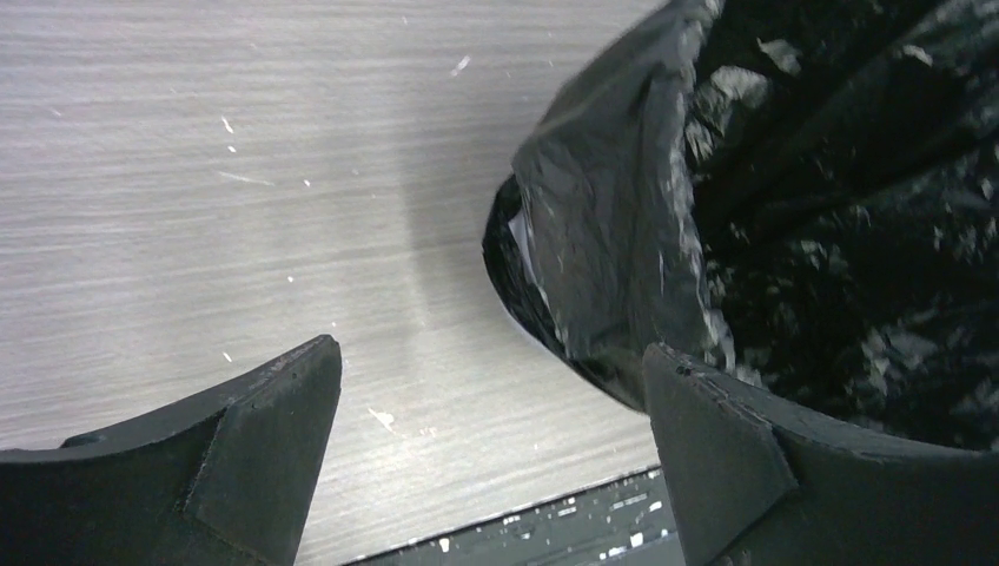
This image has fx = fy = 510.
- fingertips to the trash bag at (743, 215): 29.0 centimetres
